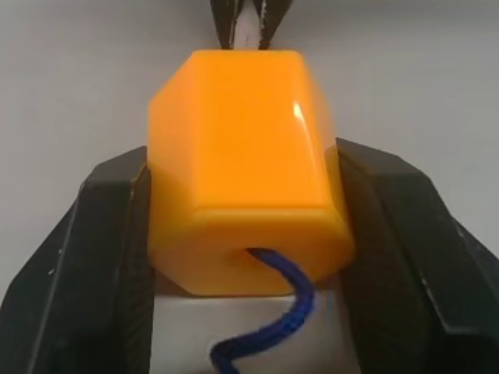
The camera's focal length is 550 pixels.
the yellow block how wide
2.8 centimetres.
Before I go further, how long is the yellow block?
4.0 centimetres.
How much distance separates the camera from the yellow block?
7.6 centimetres.
